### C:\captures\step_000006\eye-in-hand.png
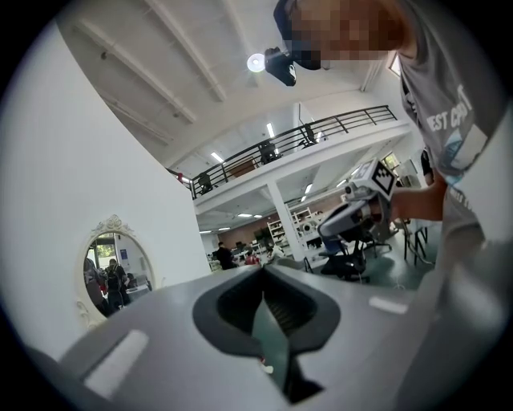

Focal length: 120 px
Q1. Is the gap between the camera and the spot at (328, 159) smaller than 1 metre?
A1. no

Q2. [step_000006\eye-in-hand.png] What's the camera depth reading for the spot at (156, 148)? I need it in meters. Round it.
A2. roughly 3.3 metres

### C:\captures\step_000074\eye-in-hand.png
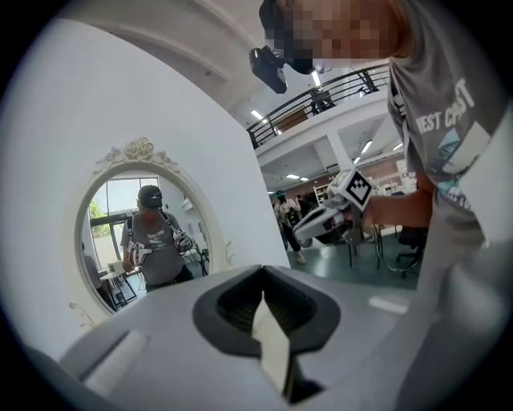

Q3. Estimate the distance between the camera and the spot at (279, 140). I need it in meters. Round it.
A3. roughly 2.4 metres

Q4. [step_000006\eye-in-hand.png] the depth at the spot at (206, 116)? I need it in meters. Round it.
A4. roughly 3.1 metres

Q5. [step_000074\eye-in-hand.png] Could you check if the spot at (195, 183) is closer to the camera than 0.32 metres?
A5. no

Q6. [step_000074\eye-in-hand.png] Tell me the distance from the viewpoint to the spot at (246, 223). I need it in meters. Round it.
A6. roughly 0.7 metres

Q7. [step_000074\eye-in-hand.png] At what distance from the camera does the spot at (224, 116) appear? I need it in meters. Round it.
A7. roughly 0.8 metres

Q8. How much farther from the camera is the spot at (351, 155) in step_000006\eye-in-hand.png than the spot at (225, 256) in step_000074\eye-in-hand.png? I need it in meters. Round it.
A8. 2.4 metres

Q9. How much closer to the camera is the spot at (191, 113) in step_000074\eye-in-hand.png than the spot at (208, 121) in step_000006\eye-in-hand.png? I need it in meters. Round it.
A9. 2.7 metres

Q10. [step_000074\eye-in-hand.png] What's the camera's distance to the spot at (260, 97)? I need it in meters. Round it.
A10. roughly 2.9 metres

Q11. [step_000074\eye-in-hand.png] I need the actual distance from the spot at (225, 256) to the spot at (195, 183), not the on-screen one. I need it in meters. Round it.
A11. roughly 0.3 metres

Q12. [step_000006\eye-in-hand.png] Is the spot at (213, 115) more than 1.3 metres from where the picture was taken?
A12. yes

